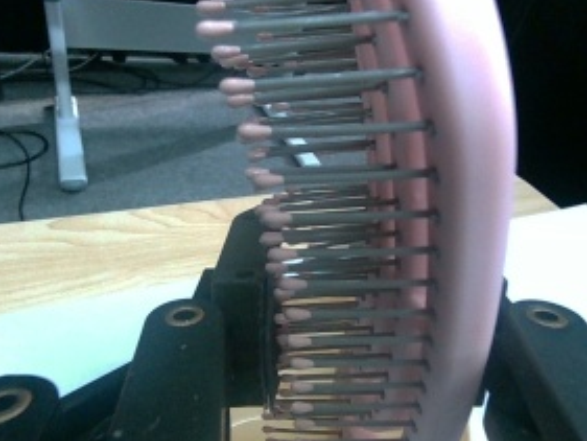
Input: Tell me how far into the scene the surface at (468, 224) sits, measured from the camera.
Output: 0.061 meters
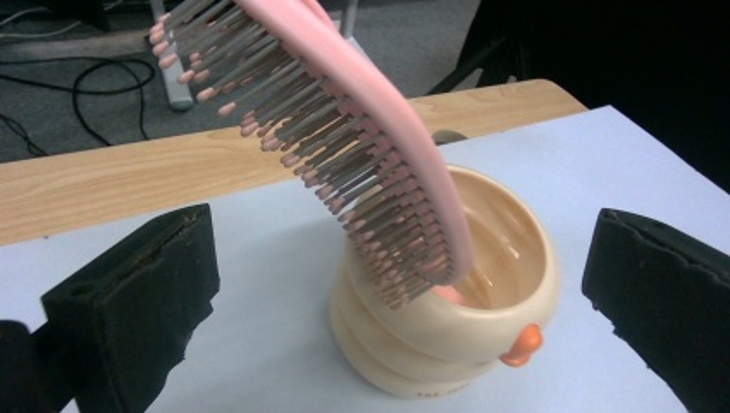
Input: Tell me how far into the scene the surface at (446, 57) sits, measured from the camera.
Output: 1.773 meters
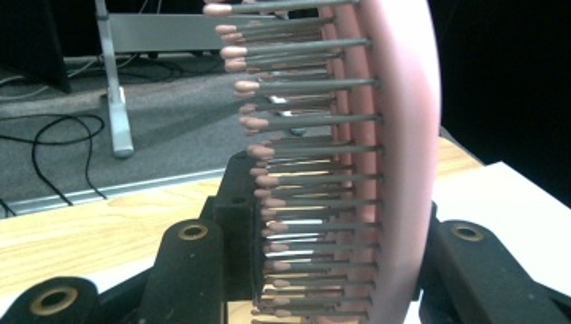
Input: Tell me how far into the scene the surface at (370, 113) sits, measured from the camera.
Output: 0.063 meters
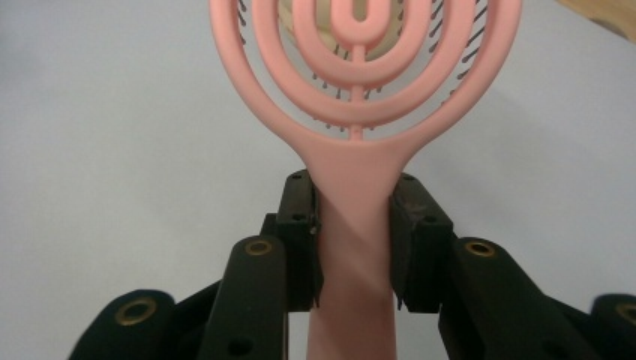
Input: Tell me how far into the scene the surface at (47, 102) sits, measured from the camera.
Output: 0.246 meters
